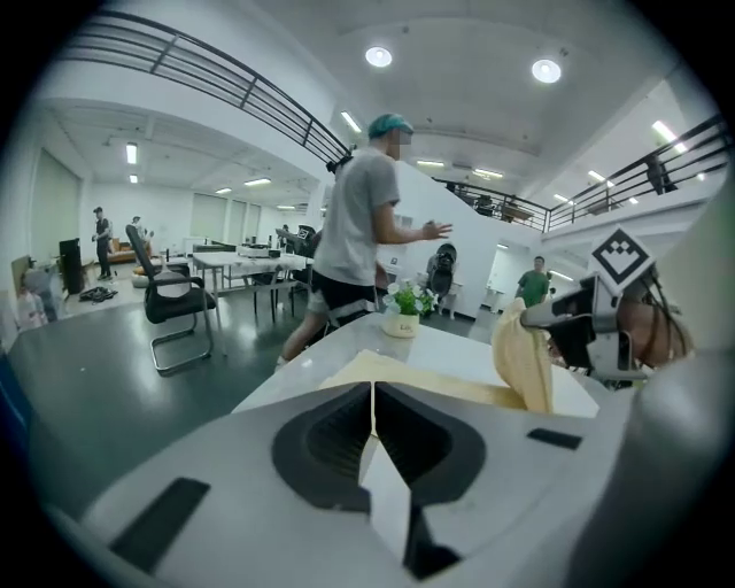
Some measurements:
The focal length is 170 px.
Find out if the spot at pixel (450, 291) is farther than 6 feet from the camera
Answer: Yes
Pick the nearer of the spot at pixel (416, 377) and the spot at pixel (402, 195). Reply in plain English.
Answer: Pretty sure it's the spot at pixel (416, 377).
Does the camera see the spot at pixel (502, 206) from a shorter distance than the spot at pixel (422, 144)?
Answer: Yes
